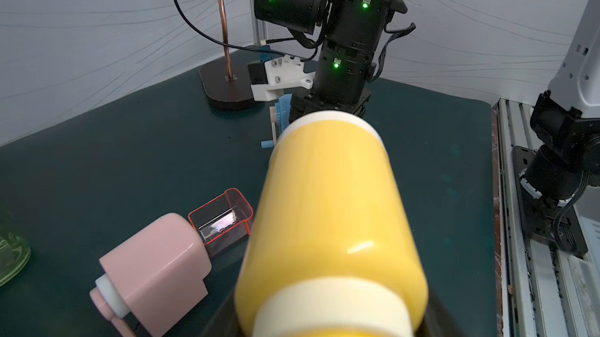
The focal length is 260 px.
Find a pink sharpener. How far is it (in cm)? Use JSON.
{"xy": [155, 272], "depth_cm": 20.5}
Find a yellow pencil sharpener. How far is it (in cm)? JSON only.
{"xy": [331, 211], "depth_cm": 6.6}
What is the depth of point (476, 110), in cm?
59.6
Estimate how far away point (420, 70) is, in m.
0.708
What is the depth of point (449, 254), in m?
0.317
